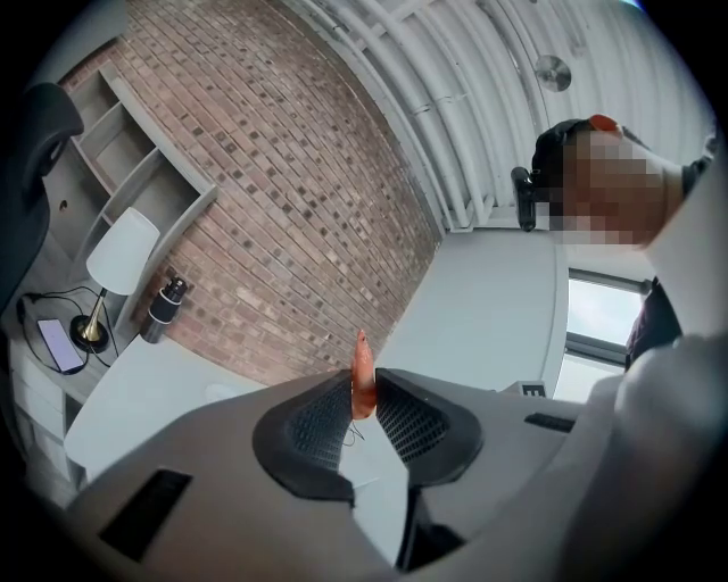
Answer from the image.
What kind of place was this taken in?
An indoor room with a brick wall
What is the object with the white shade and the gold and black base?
It is a table lamp.
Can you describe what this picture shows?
A gripper holds a small orange-red object in a room with a brick wall, a desk with a lamp and a phone, and a person with a blurred face at the right.
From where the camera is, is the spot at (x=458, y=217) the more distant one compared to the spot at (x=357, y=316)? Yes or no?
Yes.
